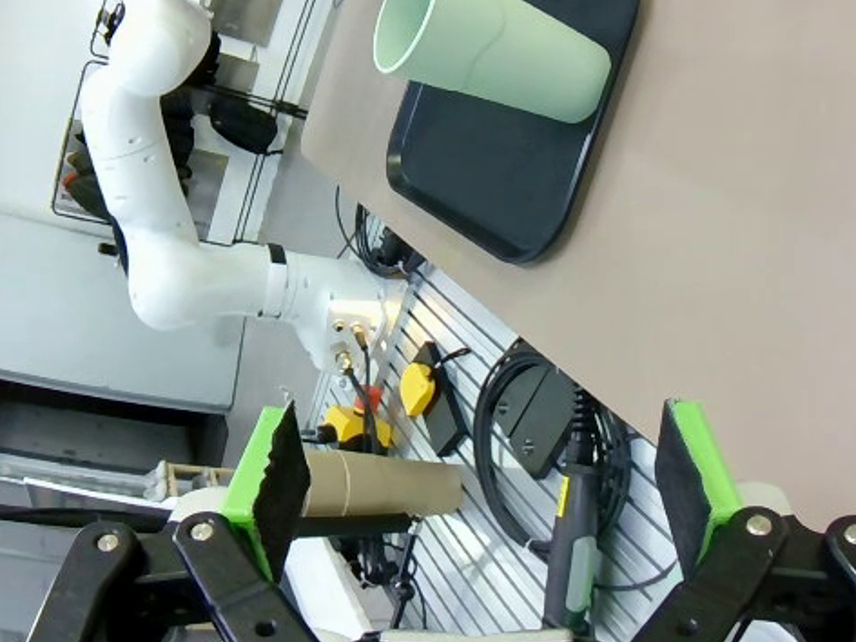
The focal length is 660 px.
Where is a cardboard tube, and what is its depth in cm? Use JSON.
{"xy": [354, 483], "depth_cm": 69.0}
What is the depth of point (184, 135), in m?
3.769
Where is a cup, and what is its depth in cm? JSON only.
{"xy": [454, 33], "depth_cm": 39.1}
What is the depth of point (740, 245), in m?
0.351
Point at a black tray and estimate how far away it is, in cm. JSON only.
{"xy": [494, 169], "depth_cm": 57.9}
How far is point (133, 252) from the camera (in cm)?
83.4
